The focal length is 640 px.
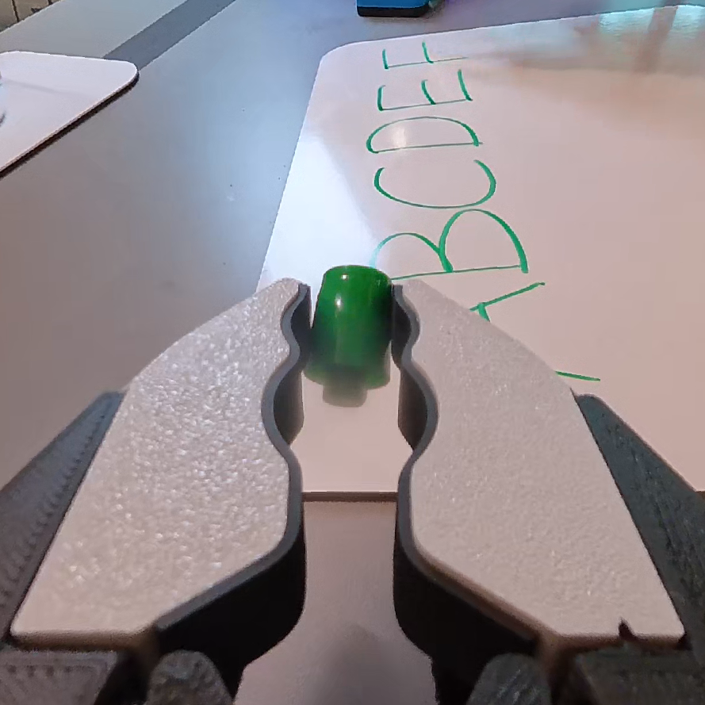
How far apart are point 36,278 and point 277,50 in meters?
0.235

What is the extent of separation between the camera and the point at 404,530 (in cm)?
7.5

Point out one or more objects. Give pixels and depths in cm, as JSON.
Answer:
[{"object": "green cap", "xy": [350, 322], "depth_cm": 12.9}]

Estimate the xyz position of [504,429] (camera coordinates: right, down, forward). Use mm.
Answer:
(21, 10, 89)

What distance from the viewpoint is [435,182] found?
0.286m

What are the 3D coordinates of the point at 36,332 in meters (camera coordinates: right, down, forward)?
(-0.128, -0.009, 0.258)

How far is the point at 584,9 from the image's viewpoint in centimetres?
39.0

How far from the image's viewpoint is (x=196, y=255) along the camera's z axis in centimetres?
27.7

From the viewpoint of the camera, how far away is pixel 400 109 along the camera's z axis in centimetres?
33.7

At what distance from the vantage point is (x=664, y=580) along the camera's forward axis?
0.070 meters

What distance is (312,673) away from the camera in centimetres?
15.7

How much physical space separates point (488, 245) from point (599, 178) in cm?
6.4

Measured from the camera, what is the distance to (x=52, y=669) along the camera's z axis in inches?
2.41
